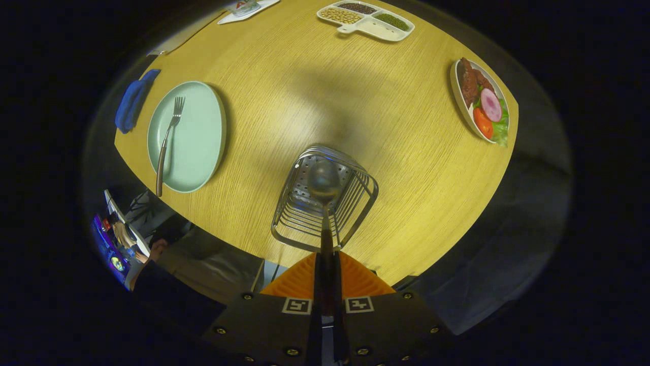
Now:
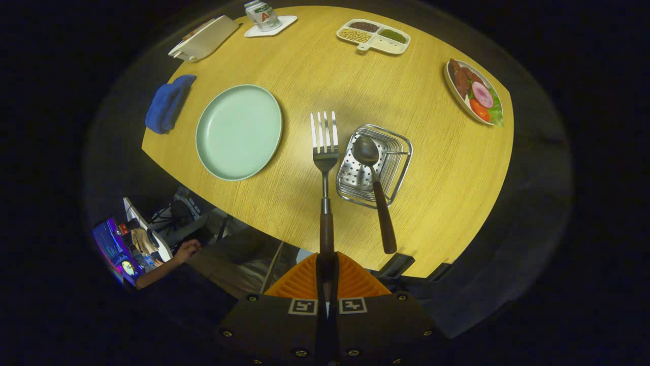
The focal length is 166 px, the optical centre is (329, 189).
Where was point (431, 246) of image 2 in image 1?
[396, 263]
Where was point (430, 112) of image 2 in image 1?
[421, 118]
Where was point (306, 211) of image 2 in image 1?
[259, 227]
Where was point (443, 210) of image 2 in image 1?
[412, 231]
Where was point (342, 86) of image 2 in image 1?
[307, 77]
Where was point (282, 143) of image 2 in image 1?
[227, 151]
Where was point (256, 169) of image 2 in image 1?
[202, 180]
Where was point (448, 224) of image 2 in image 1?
[417, 244]
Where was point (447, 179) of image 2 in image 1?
[424, 201]
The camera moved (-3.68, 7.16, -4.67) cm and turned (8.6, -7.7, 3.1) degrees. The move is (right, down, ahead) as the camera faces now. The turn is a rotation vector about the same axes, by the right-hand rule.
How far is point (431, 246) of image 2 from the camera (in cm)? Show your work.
Same point in image 1: (396, 263)
Lens distortion: too large to triangulate
Depth by eye ~ 30.5 cm
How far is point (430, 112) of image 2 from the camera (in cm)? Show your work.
Same point in image 1: (421, 118)
Lens distortion: too large to triangulate
Depth by eye ~ 24.3 cm
